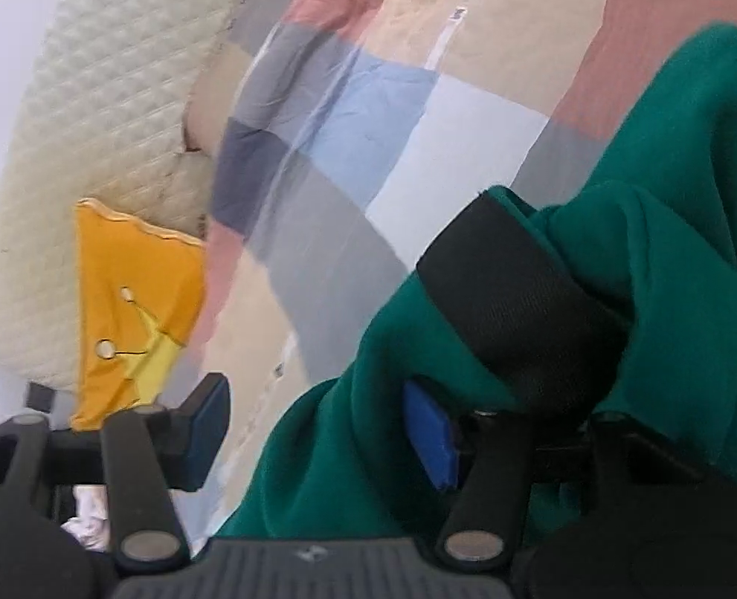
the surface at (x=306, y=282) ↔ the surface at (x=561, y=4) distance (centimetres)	40
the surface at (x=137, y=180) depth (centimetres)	108
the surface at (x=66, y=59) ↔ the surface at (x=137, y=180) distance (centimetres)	31
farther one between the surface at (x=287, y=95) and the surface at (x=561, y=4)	surface at (x=287, y=95)
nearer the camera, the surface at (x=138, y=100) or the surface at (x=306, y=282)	surface at (x=306, y=282)
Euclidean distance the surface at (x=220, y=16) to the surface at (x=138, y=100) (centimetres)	24
